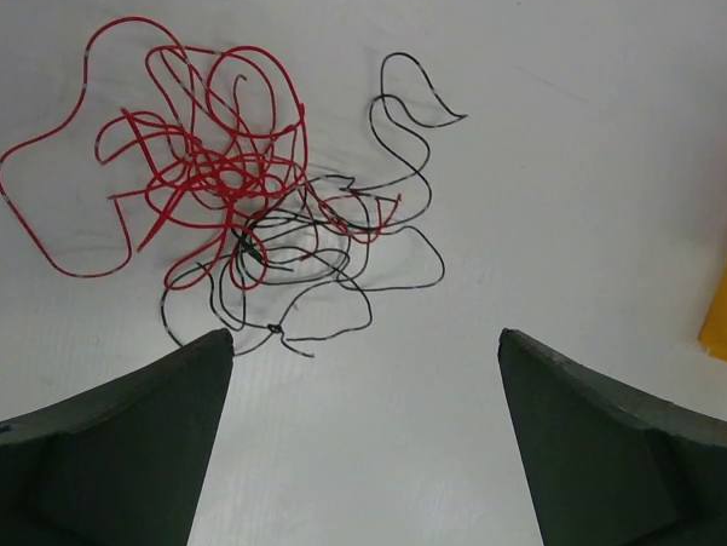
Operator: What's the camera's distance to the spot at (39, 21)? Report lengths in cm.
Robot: 19.7
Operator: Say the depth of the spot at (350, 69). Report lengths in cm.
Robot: 25.5
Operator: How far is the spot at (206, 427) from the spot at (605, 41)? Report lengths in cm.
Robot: 35.0
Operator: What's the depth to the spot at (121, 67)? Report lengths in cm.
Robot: 21.2
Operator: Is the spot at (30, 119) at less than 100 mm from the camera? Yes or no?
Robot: no
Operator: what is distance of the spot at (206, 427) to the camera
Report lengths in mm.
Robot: 124
